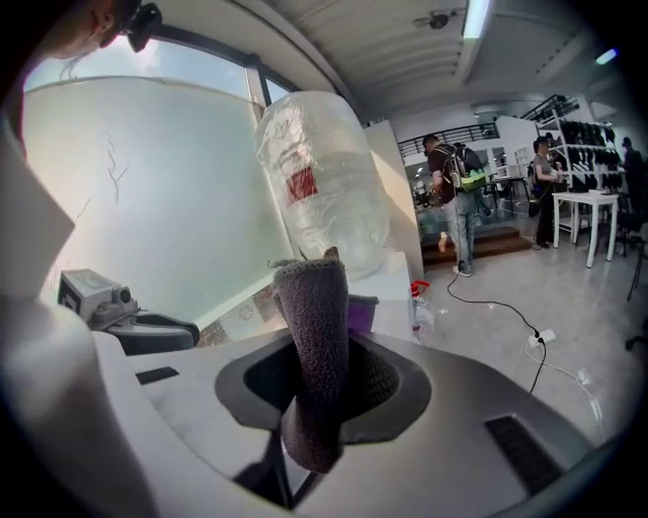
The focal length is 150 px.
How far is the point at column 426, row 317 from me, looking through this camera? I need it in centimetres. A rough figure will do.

about 92 cm

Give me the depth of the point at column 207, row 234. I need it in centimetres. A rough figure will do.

about 58 cm

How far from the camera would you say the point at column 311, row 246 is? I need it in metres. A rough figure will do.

about 0.36 m

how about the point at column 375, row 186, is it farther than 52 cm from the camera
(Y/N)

N

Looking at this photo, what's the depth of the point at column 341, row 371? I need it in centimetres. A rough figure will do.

about 8 cm

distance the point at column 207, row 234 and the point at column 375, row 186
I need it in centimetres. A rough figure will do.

about 70 cm

